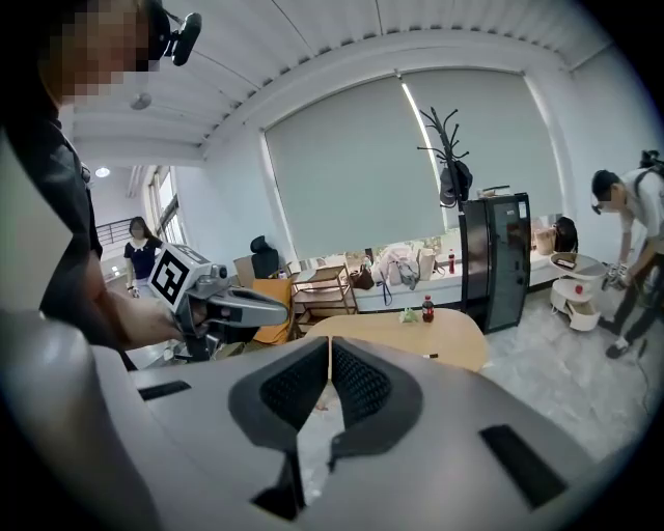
Prompt: Which one is closer up, pixel (439, 286) or the bottle seen at (426, 309)?
Response: bottle seen at (426, 309)

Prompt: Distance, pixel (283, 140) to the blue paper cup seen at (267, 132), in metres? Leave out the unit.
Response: not found

Prompt: Using depth, how far is pixel (326, 212) from pixel (350, 233), in metres? Leave out the unit.
Response: 0.4

